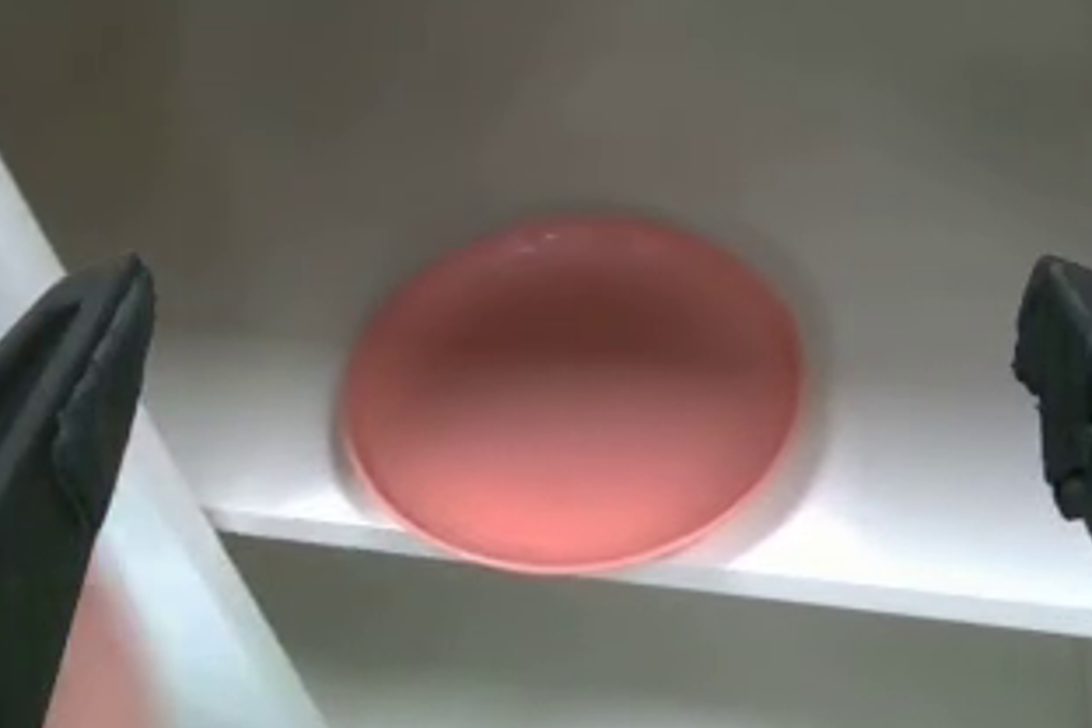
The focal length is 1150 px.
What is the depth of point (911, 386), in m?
0.416
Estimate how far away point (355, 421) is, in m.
0.427
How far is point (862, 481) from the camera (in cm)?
39.3
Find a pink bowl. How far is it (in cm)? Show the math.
Pixel: (575, 372)
Endpoints: (344, 395), (799, 395)
Size in pixels = 799 - 344 = 455 px
True size: about 16.8 cm
Depth = focal length * true size / size in pixels = 1150 * 16.8 / 455 = 42.5 cm
